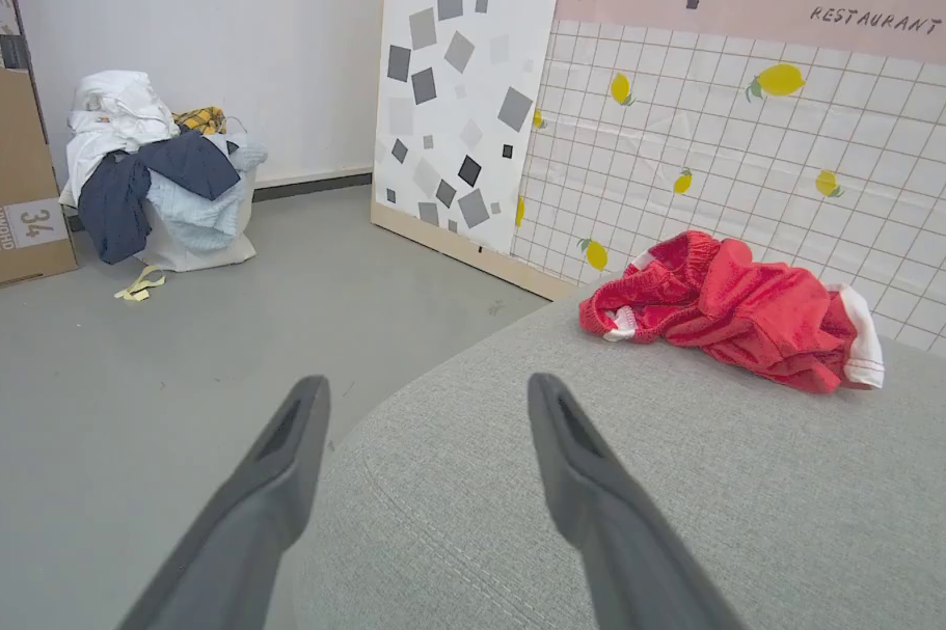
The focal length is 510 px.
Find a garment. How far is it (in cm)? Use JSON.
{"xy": [748, 309], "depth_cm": 35.8}
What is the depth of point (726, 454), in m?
0.315
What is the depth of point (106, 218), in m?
1.116
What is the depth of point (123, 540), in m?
0.671
